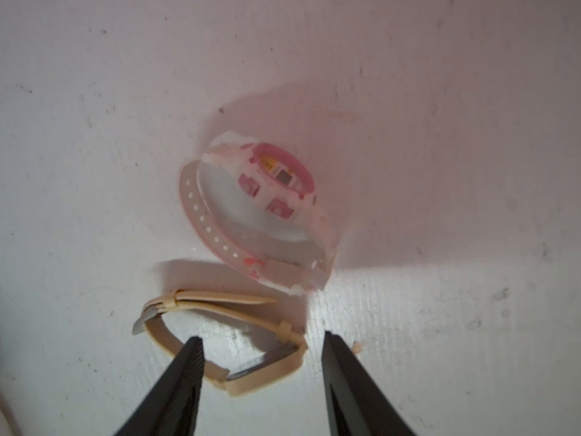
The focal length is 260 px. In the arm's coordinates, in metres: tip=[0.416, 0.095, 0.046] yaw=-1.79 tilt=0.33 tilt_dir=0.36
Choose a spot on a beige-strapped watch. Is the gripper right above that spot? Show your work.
Beige-strapped watch: at (280, 361)
Where the gripper would land: (283, 297)
Offset right in the image ≈ 0.001 m
Offset up in the image ≈ -0.025 m
Image right, in the arm's axes = (cos(yaw), sin(yaw)) = (cos(-1.79), sin(-1.79)) = (-0.217, -0.976)
Image up, in the arm's axes = (-sin(yaw), cos(yaw)) = (0.976, -0.217)
Move = offset right * image right + offset up * image up = 0.001 * (-0.217, -0.976) + (-0.025) * (0.976, -0.217) = (-0.025, 0.004) m
Goal = tip + move = (0.416, 0.095) + (-0.025, 0.004) = (0.391, 0.099) m
Distance to move = sqrt((-0.025)^2 + 0.004^2) = 0.025 m
Lined up (within 0.02 m)? 0.025 >= 0.02, so no
